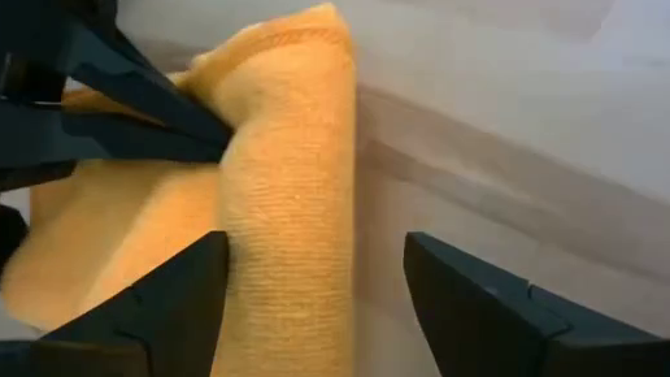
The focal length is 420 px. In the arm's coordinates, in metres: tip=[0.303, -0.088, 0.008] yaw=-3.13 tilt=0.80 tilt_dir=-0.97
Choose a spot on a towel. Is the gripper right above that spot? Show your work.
Towel: at (121, 216)
Going straight down, the gripper lands at: (328, 249)
Gap right in the image ≈ -0.078 m
Gap up in the image ≈ 0.016 m
Image right, in the arm's axes = (cos(yaw), sin(yaw)) = (cos(-3.13), sin(-3.13)) = (-1.000, -0.012)
Image up, in the arm's axes = (-sin(yaw), cos(yaw)) = (0.012, -1.000)
Move = gap right × image right + gap up × image up = -0.078 × (-1.000, -0.012) + 0.016 × (0.012, -1.000) = (0.078, -0.015) m
Goal = tip + move = (0.303, -0.088) + (0.078, -0.015) = (0.381, -0.103) m
Distance to move = √(0.078² + (-0.015)²) = 0.079 m
Lined up (within 0.02 m)? 0.079 ≥ 0.02, so no
